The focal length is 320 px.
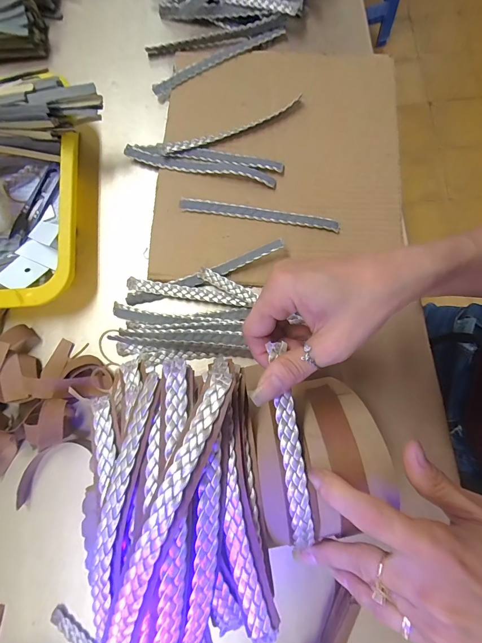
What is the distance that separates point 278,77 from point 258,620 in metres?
0.500

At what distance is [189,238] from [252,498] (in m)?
0.257

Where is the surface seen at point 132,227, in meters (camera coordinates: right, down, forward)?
(-0.120, -0.105, 0.357)

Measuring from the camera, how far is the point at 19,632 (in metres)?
0.289

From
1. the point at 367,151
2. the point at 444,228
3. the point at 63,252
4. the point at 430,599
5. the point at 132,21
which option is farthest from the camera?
the point at 444,228

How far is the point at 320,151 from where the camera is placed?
36.0 centimetres

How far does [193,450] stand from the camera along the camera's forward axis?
0.181m

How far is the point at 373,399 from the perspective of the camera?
0.321 meters

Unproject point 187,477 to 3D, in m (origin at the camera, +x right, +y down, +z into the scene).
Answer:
(-0.029, 0.085, 0.175)

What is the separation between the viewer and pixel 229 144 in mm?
359

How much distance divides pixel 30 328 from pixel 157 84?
1.017ft

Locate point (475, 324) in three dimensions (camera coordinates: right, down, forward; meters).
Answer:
(0.279, 0.003, 0.381)

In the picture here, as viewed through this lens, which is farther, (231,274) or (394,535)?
(231,274)

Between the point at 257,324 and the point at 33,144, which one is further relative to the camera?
the point at 33,144

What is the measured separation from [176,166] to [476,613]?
16.39 inches

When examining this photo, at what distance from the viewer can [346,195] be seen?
34.9 centimetres

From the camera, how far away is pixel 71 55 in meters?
0.397

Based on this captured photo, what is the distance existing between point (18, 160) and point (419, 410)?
0.491 meters

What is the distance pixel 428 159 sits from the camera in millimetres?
1173

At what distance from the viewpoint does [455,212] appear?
114.2 centimetres

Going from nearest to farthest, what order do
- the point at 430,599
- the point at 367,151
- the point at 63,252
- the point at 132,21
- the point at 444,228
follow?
1. the point at 430,599
2. the point at 63,252
3. the point at 367,151
4. the point at 132,21
5. the point at 444,228

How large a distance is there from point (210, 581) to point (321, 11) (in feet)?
1.910

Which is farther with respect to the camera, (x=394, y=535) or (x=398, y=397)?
(x=398, y=397)
